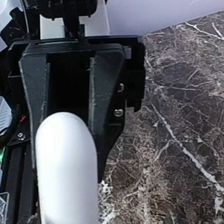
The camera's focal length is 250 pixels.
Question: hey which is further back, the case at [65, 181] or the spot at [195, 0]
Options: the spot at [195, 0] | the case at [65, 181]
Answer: the spot at [195, 0]

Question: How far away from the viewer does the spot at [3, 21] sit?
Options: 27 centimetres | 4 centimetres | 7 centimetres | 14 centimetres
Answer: 27 centimetres

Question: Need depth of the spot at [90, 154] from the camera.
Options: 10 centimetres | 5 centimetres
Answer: 10 centimetres

